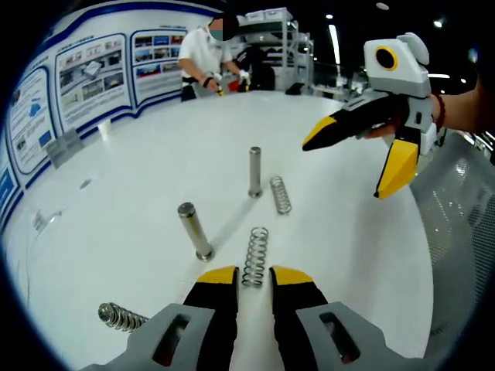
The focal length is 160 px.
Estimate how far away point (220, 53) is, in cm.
105.8
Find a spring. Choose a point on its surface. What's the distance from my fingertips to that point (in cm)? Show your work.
Where the fingertips would meet: at (256, 266), depth ≈ 11.6 cm
Spring: at (258, 237), depth ≈ 13.9 cm
Forward = object depth − fingertip depth = 13.9 − 11.6 = 2.3 cm
Right of the fingertips ≈ 0.3 cm
Down from the fingertips ≈ -1.7 cm
Distance = √(forward² + right² + down²) = √(2.3² + 0.3² + (-1.7)²) = 2.9 cm
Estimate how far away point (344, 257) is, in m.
0.123
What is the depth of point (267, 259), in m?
0.129
